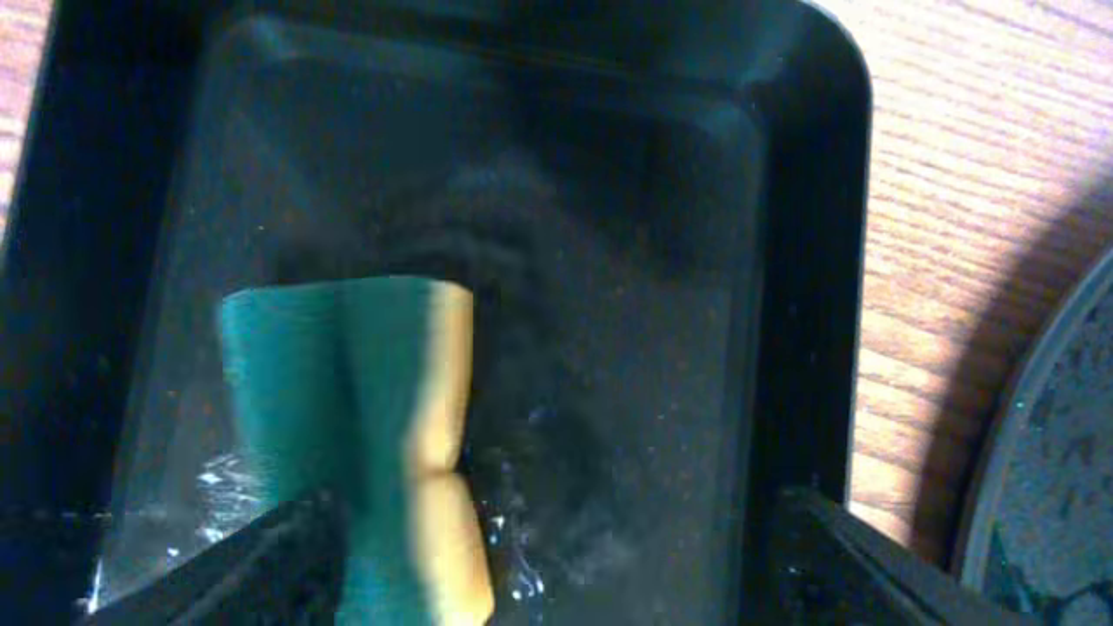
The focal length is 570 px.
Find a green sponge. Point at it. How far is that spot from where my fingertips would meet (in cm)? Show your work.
Where the fingertips would meet: at (554, 514), depth ~ 9.5 cm
Green sponge: at (350, 348), depth ~ 12.1 cm
Forward = object depth - fingertip depth = 12.1 - 9.5 = 2.6 cm
Right of the fingertips ~ -4.4 cm
Down from the fingertips ~ -2.6 cm
Distance = sqrt(forward**2 + right**2 + down**2) = sqrt(2.6**2 + (-4.4)**2 + (-2.6)**2) = 5.7 cm
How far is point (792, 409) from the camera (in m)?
0.158
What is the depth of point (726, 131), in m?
0.184
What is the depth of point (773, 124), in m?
0.183
